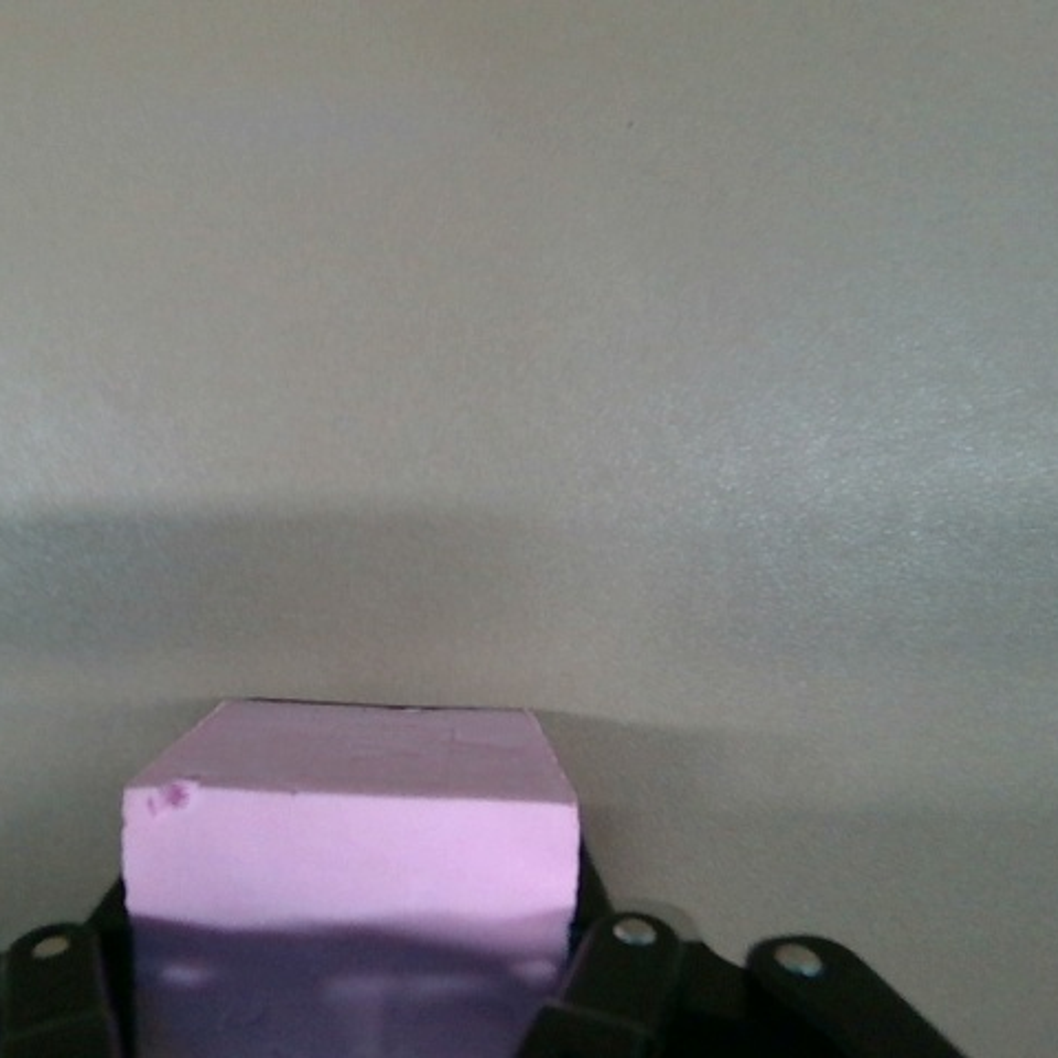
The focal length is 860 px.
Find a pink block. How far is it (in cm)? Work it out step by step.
Position in the image: (353, 871)
Edge pixels: (124, 879), (576, 879)
Span in pixels = 576 - 124 = 452 px
True span ≈ 6.2 cm
Depth = focal length × true span / span in pixels = 860 × 6.2 / 452 = 11.8 cm
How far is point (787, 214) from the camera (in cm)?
16.9
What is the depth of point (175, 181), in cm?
17.8
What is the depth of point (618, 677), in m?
0.172
